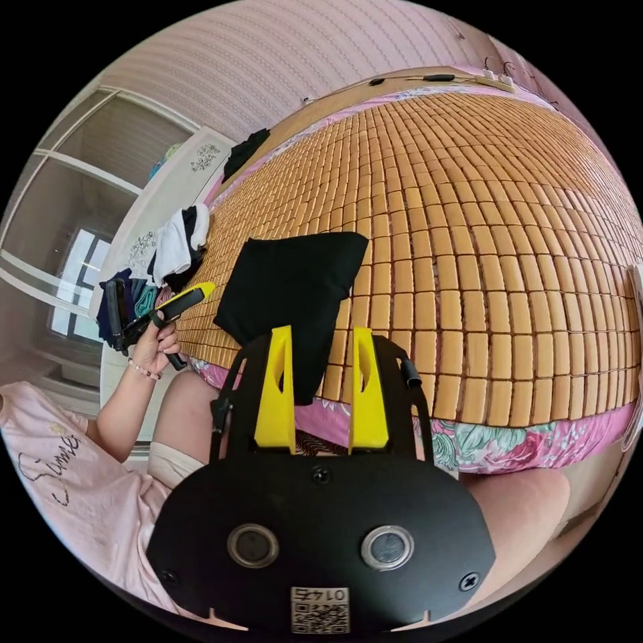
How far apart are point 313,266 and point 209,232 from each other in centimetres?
71.0

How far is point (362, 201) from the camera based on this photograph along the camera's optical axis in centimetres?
23.7

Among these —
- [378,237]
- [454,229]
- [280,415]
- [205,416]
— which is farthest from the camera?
[205,416]

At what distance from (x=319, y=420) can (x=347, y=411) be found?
0.046 meters

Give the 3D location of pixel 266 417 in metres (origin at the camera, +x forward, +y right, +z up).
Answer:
(0.065, -0.022, -0.034)

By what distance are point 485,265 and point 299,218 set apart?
0.314 m

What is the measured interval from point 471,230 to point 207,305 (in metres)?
0.574

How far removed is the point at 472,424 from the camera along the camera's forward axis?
11.6 cm

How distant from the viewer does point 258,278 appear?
311 millimetres

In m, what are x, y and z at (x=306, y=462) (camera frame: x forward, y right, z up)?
(0.046, -0.005, -0.039)

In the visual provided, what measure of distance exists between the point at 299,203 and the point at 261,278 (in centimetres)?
19.1

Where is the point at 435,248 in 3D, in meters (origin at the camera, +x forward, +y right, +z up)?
(0.167, 0.118, 0.083)

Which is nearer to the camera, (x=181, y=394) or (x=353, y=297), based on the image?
(x=353, y=297)

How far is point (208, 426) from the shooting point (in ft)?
1.146

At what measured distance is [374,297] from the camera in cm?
19.6

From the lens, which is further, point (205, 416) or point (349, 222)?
point (205, 416)

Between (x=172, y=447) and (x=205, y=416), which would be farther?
(x=205, y=416)

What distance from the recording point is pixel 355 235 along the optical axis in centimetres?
22.1

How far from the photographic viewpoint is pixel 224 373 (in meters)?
0.341

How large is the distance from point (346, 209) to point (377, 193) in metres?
0.053

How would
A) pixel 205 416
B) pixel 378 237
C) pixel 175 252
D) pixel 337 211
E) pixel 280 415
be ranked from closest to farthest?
1. pixel 280 415
2. pixel 378 237
3. pixel 337 211
4. pixel 205 416
5. pixel 175 252

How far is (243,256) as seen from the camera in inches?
14.35

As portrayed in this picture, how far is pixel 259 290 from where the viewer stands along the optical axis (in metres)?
0.302
